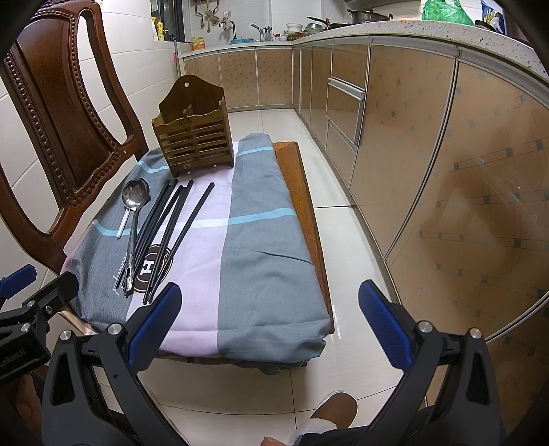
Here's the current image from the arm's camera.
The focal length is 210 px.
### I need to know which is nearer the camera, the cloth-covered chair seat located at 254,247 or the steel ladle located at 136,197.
the cloth-covered chair seat

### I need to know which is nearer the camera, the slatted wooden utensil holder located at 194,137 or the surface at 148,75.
the slatted wooden utensil holder located at 194,137

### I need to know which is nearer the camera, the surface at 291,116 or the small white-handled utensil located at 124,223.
the small white-handled utensil located at 124,223

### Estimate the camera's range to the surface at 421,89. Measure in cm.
about 34.4 centimetres

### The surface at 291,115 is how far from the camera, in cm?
about 191.1 centimetres

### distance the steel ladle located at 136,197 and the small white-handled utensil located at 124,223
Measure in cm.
about 5.9 centimetres

